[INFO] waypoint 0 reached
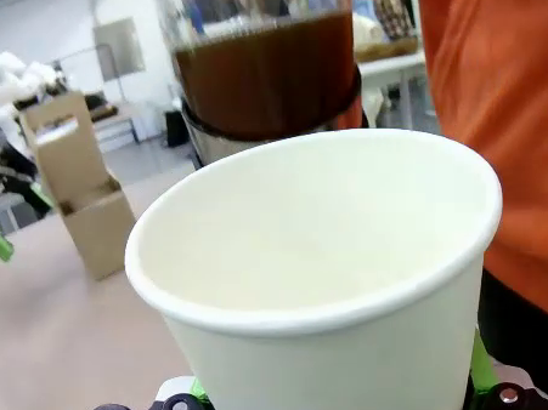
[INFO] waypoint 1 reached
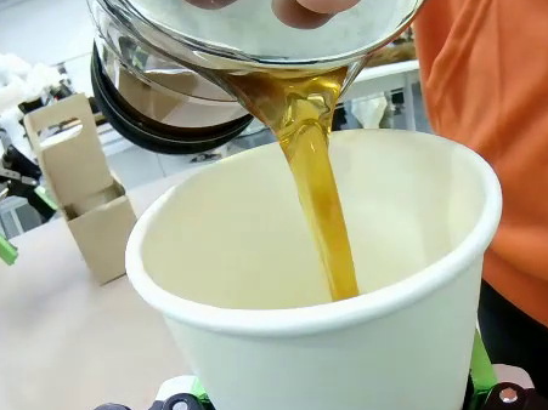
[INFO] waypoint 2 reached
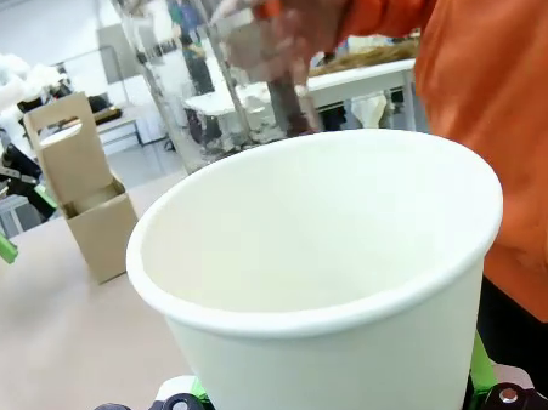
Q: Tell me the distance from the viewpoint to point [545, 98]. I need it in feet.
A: ~0.8 feet
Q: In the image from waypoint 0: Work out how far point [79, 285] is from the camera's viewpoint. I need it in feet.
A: ~1.7 feet
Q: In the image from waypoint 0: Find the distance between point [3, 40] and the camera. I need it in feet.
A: ~16.5 feet
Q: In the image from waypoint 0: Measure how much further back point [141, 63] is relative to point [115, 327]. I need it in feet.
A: ~18.1 feet
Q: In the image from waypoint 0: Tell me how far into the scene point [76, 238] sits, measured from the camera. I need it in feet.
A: ~1.6 feet
